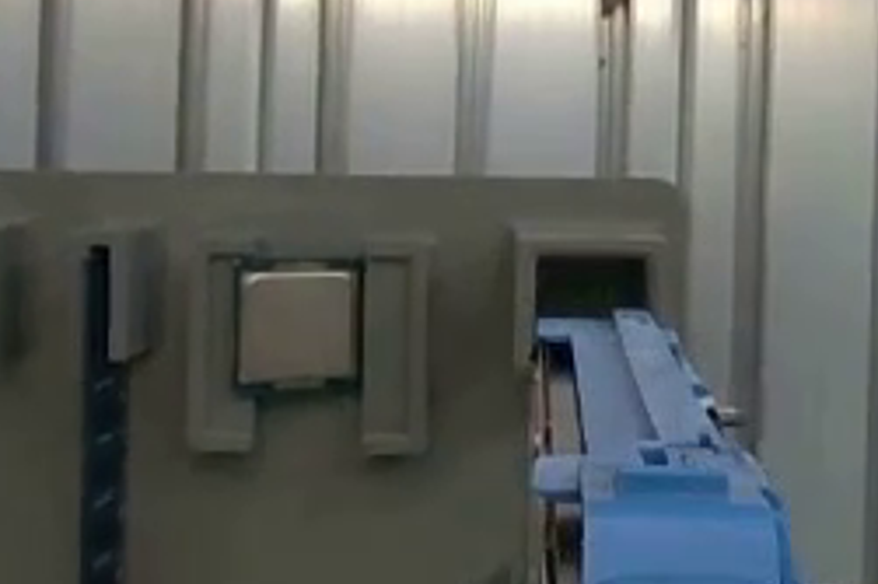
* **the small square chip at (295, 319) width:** 3 centimeters
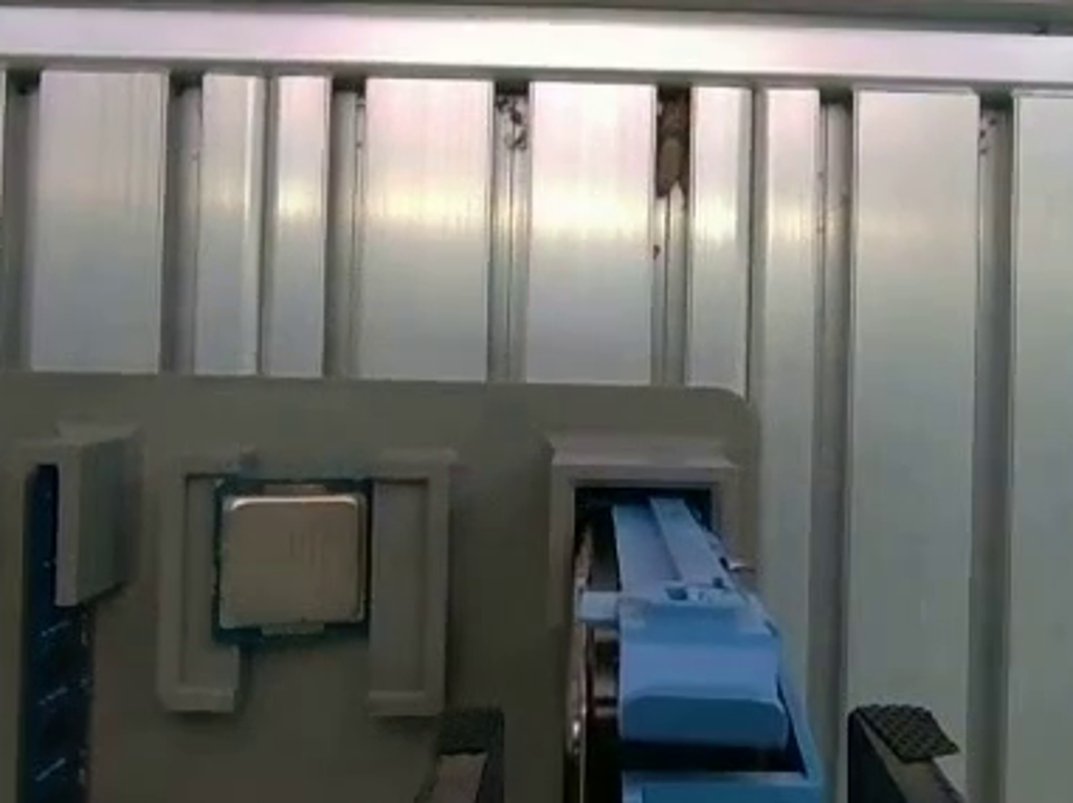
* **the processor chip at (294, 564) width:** 3 centimeters
